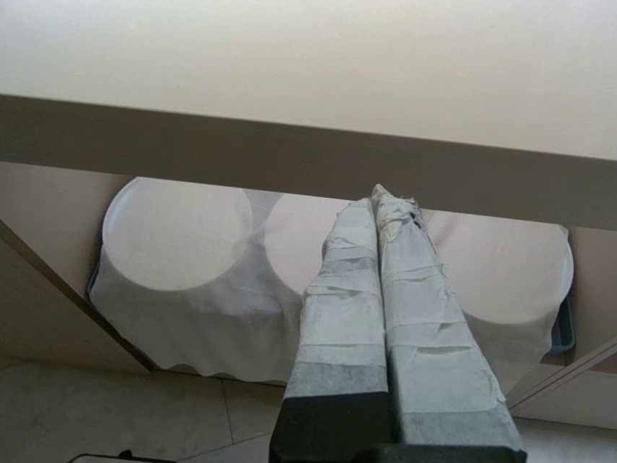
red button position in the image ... not in view
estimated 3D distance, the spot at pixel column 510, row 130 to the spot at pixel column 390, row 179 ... 10cm
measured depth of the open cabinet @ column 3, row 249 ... 61cm
